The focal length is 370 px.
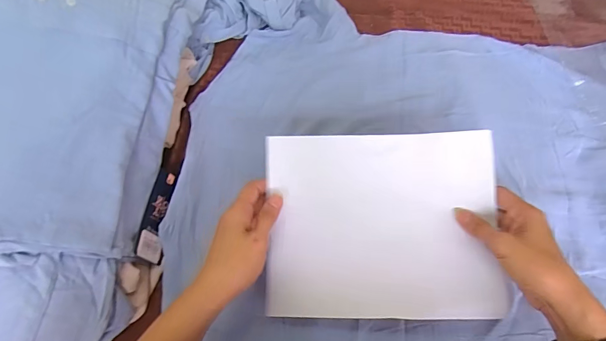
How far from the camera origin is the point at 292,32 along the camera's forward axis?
1.994 ft

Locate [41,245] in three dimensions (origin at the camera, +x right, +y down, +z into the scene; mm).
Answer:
(-254, 73, 357)

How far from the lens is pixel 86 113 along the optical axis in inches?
15.51

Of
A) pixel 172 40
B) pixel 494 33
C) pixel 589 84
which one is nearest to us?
pixel 172 40

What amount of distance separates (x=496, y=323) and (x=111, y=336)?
0.434 metres

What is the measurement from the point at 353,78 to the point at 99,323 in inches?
18.22

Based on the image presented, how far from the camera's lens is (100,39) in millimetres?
410

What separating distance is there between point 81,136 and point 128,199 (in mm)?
83

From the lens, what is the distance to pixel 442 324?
41.6 centimetres

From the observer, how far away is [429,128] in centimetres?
52.5

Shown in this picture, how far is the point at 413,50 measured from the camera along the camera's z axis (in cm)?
59.4

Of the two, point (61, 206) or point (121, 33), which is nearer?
point (61, 206)

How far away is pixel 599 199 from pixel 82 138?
619mm

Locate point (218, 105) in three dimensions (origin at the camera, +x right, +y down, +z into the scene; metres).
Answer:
(-0.127, -0.098, 0.552)

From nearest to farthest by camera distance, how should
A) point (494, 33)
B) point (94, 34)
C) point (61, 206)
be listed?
point (61, 206) → point (94, 34) → point (494, 33)

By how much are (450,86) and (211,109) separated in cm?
36.5

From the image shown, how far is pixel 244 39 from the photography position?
61.5cm

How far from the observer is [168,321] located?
328mm

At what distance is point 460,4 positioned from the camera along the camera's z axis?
61.7 cm

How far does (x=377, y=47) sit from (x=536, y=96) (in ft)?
0.806

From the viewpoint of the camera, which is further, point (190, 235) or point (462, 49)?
point (462, 49)

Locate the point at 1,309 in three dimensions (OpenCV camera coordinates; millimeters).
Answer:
(-284, 131, 345)

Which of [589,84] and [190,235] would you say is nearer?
[190,235]
